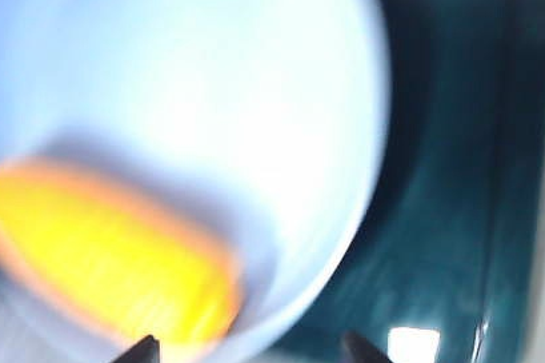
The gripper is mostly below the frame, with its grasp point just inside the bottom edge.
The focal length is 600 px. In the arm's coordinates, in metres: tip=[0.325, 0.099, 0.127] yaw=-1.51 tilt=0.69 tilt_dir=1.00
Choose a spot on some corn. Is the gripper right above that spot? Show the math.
Corn: pixel (105, 255)
Spot straight below the gripper: (408, 300)
Gap right in the image ≈ -0.097 m
Gap up in the image ≈ 0.013 m
Image right, in the arm's axes = (cos(yaw), sin(yaw)) = (cos(-1.51), sin(-1.51)) = (0.061, -0.998)
Image up, in the arm's axes = (-sin(yaw), cos(yaw)) = (0.998, 0.061)
Move = gap right * image right + gap up * image up = -0.097 * (0.061, -0.998) + 0.013 * (0.998, 0.061) = (0.007, 0.098) m
Target = tip + move = (0.325, 0.099) + (0.007, 0.098) = (0.332, 0.197) m
Length of the move = sqrt(0.007^2 + 0.098^2) = 0.098 m
Lined up (within 0.02 m)? 0.098 >= 0.02, so no
